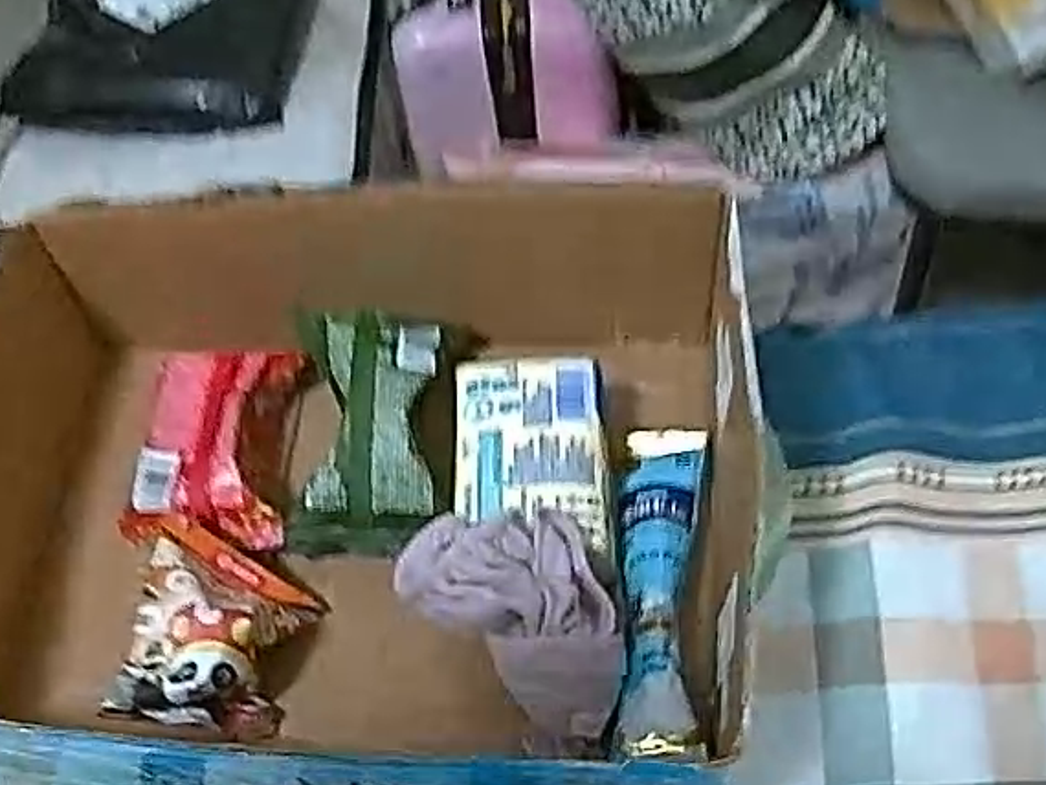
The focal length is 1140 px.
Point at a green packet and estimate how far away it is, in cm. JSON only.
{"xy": [362, 442], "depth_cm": 50.8}
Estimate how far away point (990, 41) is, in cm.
104.1
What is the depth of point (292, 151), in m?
1.131
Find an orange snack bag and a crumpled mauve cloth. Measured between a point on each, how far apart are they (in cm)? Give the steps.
Orange snack bag: pixel (200, 635), depth ≈ 46.2 cm
Crumpled mauve cloth: pixel (525, 589), depth ≈ 43.0 cm
Offset in the image plane ≈ 13.5 cm
Depth offset = 46.2 − 43.0 = 3.2 cm
Distance = √(offset in the image plane² + depth offset²) = √(13.5² + 3.2²) = 13.9 cm
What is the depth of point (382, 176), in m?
1.229
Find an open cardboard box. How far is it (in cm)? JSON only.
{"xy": [0, 442], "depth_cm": 51.3}
